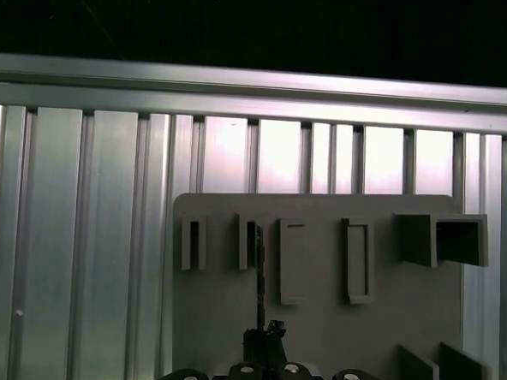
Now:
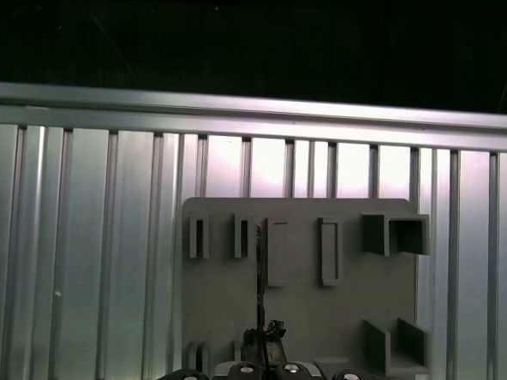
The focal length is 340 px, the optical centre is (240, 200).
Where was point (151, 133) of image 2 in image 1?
[135, 114]
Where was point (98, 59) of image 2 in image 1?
[93, 51]
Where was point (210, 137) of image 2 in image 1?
[208, 119]
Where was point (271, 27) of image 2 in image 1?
[274, 18]
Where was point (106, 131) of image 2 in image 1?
[79, 111]
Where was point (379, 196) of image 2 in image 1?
[416, 192]
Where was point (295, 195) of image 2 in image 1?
[313, 191]
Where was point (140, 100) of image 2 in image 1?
[121, 73]
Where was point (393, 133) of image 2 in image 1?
[432, 115]
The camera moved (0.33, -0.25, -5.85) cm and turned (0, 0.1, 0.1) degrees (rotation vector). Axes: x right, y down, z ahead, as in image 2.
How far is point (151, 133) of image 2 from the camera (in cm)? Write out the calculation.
Match in image 1: (135, 114)
Lens distortion: small
Corrected for the turn = (135, 114) rotated by (0, -0.1, -0.1) degrees = (134, 114)
Disparity in y = 114 - 133 = -19 px
Pixels from centre = 114 - 200 = -86 px
Depth = (focal length · move down - pixels from centre · move ahead) / disparity = (340 · (-0.25) - (-86) · (-5.85)) / (-19) = (-85 - 503.1) / (-19) = -588.1 / (-19) = 31.0 cm
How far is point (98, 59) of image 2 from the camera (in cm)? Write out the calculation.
Match in image 1: (93, 51)
Lens distortion: small
Corrected for the turn = (93, 51) rotated by (0, -0.1, -0.1) degrees = (92, 51)
Disparity in y = 51 - 59 = -8 px, too small to triangulate
Estimated depth ≈ 108.6 cm
